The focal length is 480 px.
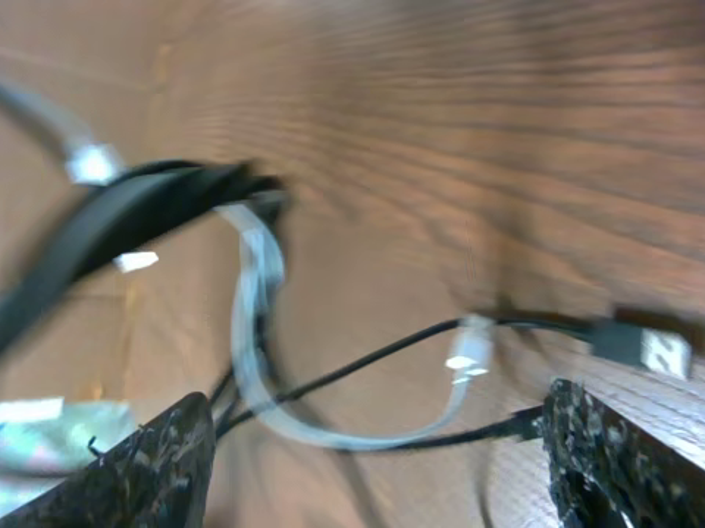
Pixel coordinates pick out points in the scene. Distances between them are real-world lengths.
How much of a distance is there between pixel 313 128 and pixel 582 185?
236mm

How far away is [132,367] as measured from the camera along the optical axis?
88.5 cm

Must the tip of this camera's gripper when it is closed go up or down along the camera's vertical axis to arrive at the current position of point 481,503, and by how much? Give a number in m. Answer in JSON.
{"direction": "down", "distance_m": 0.077}

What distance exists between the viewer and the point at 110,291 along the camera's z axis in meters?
0.901

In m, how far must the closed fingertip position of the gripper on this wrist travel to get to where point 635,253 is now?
0.131

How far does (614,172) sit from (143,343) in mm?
814

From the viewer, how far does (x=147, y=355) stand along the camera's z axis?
79.0 centimetres

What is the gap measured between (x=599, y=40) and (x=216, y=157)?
461 millimetres

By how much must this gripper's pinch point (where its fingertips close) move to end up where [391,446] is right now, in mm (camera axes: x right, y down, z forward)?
(20, 71, 178)

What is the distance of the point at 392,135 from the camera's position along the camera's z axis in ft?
0.959

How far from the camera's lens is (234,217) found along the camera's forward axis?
0.508 metres

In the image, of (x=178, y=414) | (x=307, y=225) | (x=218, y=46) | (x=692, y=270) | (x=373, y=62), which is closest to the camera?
(x=178, y=414)

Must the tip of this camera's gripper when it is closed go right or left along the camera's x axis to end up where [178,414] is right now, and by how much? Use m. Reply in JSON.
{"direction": "left", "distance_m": 0.034}

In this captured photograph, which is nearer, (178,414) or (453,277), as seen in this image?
(178,414)

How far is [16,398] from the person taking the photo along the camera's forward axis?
34.14 inches

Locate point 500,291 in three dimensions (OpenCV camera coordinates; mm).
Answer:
(68, 13, 218)

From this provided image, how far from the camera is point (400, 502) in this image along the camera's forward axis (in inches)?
10.40

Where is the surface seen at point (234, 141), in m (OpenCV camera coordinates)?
(-0.129, -0.134, 0.522)

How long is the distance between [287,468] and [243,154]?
30.5cm

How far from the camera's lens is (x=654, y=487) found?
2.73 inches

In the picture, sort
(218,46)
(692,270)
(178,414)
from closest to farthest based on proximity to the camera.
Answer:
(178,414)
(692,270)
(218,46)

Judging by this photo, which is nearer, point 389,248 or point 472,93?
point 472,93

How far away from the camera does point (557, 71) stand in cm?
20.1

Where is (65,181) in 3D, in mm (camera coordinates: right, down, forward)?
(-489, -142, 820)

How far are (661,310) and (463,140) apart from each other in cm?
12.5

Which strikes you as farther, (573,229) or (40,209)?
(40,209)

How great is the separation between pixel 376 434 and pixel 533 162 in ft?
0.588
